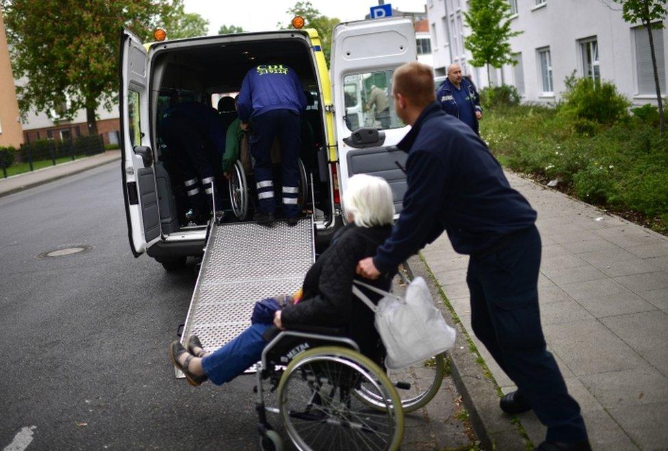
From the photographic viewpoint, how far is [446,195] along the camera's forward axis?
137 inches

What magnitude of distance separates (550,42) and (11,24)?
97.9ft

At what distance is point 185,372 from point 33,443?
3.21ft

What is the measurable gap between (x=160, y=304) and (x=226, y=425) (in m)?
3.01

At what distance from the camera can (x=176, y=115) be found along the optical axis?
7676 mm

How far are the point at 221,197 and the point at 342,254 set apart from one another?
210 inches

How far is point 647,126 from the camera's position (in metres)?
13.6

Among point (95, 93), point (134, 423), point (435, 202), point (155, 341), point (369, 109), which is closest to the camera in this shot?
point (435, 202)

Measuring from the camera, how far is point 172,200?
295 inches

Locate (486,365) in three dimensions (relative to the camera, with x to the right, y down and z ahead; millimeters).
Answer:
(933, 856, 4590)

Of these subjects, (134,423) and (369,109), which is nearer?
(134,423)

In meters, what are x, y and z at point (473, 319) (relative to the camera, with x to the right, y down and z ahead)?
(0.73, 0.49, 3.94)

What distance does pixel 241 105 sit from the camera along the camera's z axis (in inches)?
277

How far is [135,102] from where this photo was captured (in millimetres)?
6953

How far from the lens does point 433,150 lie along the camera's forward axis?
336 centimetres

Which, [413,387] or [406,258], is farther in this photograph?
[413,387]

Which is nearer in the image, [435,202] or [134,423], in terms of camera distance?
[435,202]

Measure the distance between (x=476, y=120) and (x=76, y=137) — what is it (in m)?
32.1

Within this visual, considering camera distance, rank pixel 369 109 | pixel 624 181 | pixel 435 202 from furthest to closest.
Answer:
pixel 624 181 → pixel 369 109 → pixel 435 202

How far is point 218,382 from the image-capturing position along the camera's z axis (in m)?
4.10

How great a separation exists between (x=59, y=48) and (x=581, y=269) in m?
38.8

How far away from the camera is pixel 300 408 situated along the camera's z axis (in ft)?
13.2

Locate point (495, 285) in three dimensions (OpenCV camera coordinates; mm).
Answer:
(739, 273, 3453)
